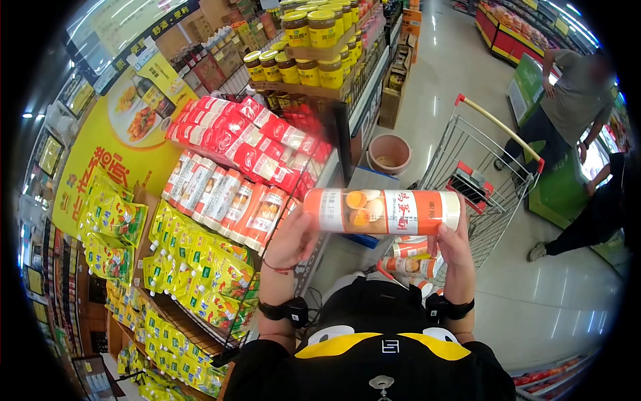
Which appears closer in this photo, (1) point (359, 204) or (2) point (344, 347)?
(2) point (344, 347)

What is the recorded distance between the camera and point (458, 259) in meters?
0.275

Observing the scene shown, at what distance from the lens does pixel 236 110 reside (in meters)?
0.687

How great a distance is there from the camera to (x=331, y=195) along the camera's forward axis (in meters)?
0.310

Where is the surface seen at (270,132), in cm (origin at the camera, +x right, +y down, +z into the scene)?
(-21.6, -26.4, 74.3)

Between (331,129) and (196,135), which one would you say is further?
(331,129)

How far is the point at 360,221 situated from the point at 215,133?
0.675 metres

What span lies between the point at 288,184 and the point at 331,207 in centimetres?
45.7

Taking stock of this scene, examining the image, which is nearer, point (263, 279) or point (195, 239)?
point (263, 279)

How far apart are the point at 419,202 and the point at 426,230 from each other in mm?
44

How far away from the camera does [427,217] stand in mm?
266

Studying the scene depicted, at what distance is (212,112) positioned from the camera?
0.707 m

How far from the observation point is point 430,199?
0.272 m

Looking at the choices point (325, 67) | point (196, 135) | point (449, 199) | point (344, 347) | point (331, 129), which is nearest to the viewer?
point (344, 347)

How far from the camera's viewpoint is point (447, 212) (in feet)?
0.847

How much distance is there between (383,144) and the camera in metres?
1.503

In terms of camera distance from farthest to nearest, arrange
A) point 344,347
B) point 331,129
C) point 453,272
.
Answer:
point 331,129
point 453,272
point 344,347

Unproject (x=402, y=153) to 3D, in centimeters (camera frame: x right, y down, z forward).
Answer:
(61.5, -38.7, 155.6)

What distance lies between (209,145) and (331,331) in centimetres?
73.3

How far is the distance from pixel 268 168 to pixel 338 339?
61.8 cm

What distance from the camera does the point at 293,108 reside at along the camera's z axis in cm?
84.1

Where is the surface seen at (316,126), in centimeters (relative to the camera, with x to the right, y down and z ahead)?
(-4.1, -31.6, 83.3)

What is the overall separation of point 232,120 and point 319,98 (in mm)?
372
